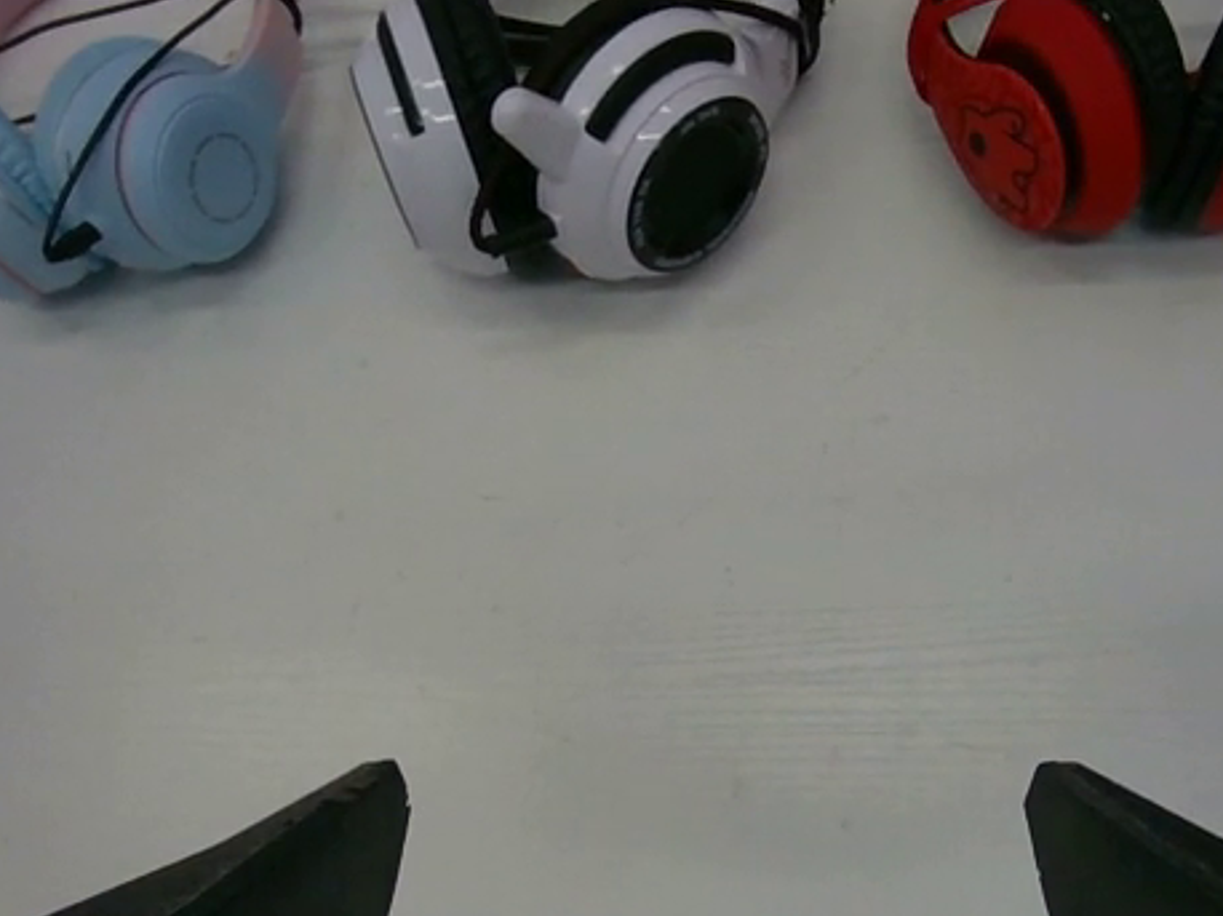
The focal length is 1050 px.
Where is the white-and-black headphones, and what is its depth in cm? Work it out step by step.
Pixel: (596, 142)
Edges: (367, 121), (773, 121)
Apparent size = 773 - 367 = 406 px
Actual size: about 13.6 cm
Distance from the camera = focal length * actual size / apparent size = 1050 * 13.6 / 406 = 35.2 cm
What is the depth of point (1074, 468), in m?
0.379
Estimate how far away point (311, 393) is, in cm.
41.7
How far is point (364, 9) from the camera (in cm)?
45.8
